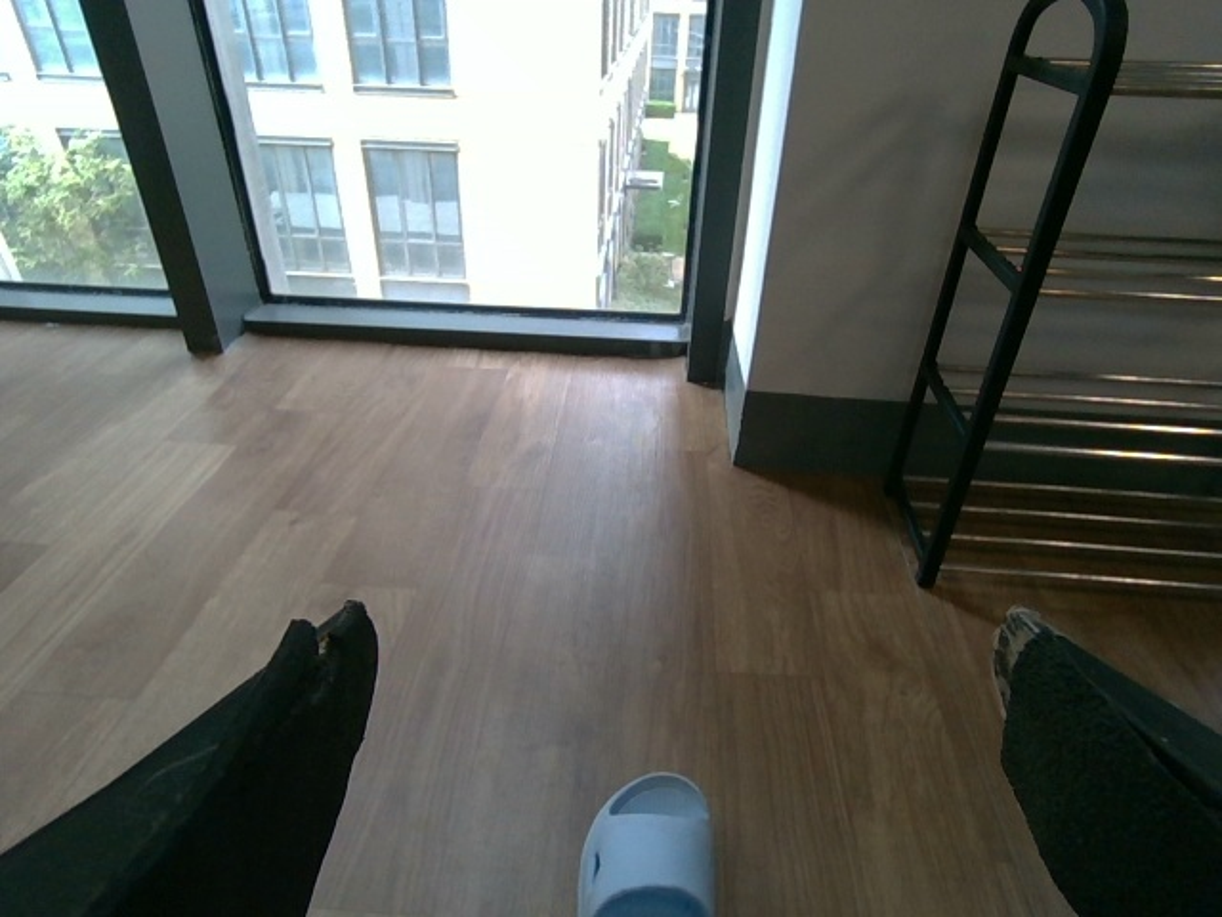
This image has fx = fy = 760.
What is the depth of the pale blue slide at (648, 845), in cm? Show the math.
True size ≈ 8.7 cm
Opposite edges: (585, 845), (711, 845)
Apparent size = 711 − 585 = 126 px
Distance = focal length × true size / apparent size = 760 × 8.7 / 126 = 52.5 cm
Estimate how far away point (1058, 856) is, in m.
0.085
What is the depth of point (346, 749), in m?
0.091
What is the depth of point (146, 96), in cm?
114.7
